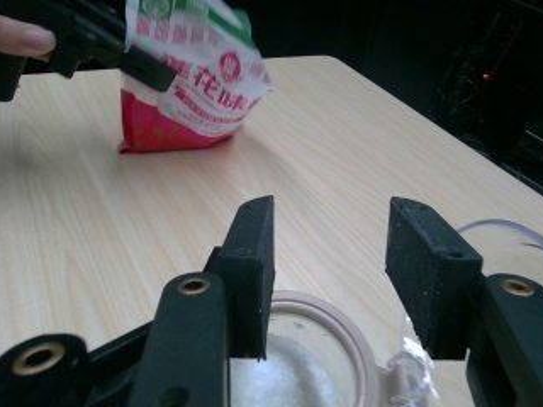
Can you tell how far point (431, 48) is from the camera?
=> 56.1 in.
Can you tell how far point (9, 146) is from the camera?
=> 14.6 in.
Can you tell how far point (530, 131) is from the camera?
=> 72.0 in.
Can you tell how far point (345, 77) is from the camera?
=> 25.4 in.
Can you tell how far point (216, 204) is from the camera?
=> 14.1 in.
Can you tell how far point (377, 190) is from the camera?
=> 16.3 in.
